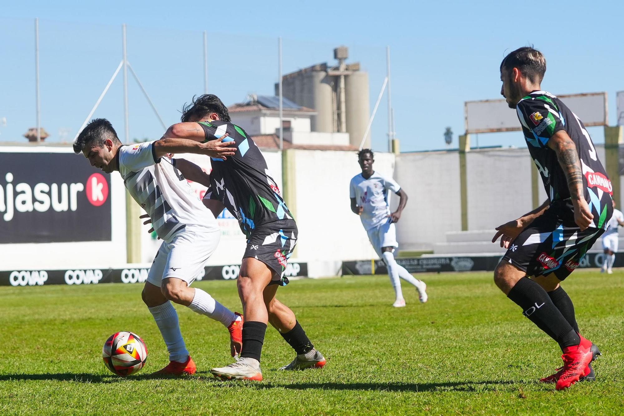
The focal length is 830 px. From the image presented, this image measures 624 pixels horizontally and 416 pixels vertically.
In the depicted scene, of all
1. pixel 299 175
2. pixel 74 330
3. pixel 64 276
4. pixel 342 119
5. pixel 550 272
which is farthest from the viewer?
pixel 342 119

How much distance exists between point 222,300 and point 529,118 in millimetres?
11485

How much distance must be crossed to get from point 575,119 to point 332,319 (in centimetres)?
656

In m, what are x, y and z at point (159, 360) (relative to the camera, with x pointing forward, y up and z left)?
(7.35, -1.35, 1.35)

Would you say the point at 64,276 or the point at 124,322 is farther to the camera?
the point at 64,276

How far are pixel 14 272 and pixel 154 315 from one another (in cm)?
1799

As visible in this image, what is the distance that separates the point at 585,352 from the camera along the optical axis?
5.04 metres

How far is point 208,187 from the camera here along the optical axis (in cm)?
629

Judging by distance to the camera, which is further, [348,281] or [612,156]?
[612,156]

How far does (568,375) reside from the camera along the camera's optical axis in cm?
498

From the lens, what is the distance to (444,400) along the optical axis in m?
4.85

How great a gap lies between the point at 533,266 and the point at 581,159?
0.72 m

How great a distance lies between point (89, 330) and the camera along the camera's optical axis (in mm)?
10648

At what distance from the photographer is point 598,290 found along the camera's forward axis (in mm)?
15945

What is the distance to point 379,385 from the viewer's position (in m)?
5.47

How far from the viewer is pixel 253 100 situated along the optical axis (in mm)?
38531

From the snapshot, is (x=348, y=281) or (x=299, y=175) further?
(x=299, y=175)

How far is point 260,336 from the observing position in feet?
18.7

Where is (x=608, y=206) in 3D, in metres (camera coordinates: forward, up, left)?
(5.07, 0.01, -1.82)

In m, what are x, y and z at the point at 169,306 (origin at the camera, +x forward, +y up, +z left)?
(6.39, -0.76, 1.10)

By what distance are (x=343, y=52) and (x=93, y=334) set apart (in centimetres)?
3332

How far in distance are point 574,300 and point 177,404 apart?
973 centimetres

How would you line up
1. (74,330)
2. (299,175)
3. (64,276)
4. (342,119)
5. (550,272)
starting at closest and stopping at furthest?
1. (550,272)
2. (74,330)
3. (64,276)
4. (299,175)
5. (342,119)
